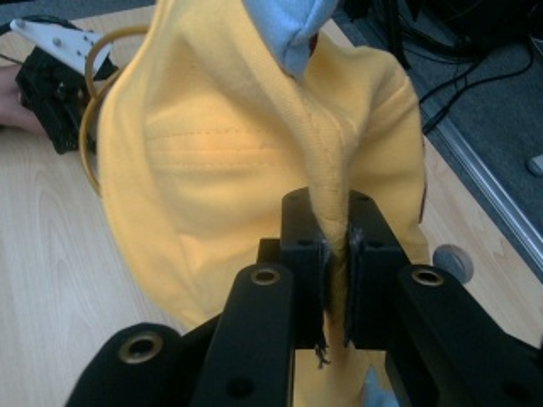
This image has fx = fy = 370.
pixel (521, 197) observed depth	1.227 m
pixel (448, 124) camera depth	1.360 m
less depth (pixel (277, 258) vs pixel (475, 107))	pixel (277, 258)
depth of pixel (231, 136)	0.120 m
